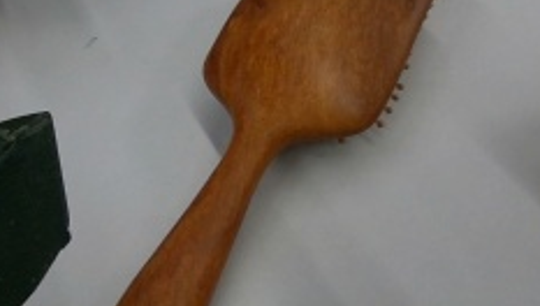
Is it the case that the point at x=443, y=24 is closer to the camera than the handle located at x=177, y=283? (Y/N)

N

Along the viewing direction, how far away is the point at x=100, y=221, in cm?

about 21.4 cm

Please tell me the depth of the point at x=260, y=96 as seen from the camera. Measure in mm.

about 199 mm

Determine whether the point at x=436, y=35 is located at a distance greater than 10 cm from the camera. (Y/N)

Y

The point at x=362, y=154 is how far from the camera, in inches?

about 8.9 in

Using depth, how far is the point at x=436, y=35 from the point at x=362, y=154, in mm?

about 89 mm

